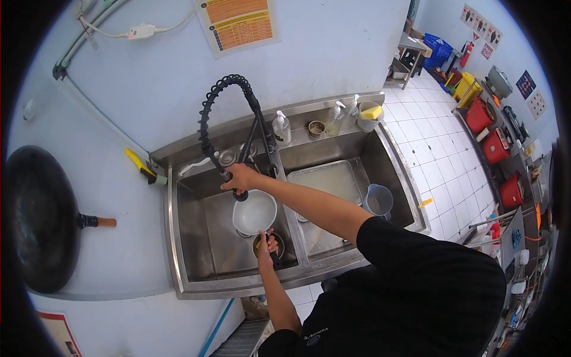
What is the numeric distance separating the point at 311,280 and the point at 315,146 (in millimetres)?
629

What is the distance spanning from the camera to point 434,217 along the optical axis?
1.383 meters

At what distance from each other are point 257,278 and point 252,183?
1.349 ft

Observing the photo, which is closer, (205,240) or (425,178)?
(205,240)

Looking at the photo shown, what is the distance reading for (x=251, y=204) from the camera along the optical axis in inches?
31.26

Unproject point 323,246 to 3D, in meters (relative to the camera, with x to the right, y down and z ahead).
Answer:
(0.215, 0.346, 0.943)

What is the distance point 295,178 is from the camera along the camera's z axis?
3.367 feet

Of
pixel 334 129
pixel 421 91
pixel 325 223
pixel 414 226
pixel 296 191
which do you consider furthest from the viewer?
pixel 421 91

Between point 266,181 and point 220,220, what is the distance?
2.883 feet

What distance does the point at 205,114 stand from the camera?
339 millimetres

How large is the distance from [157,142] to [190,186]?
1.084 feet

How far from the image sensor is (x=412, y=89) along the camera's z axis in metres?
1.972

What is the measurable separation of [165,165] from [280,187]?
772 mm

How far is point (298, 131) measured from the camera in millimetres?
848

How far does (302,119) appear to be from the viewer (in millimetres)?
832

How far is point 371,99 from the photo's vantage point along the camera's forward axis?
2.411 feet

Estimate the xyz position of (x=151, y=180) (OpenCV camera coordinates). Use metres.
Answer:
(-0.681, -0.012, 0.754)

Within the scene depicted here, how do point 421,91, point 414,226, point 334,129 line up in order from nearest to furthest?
point 414,226
point 334,129
point 421,91

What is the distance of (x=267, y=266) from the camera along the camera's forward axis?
59.0 centimetres

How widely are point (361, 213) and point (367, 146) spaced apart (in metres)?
0.781

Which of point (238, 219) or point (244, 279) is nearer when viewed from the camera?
point (244, 279)

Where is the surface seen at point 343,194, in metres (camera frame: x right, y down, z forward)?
(0.321, 0.064, 0.970)

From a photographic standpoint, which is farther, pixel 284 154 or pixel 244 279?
pixel 284 154
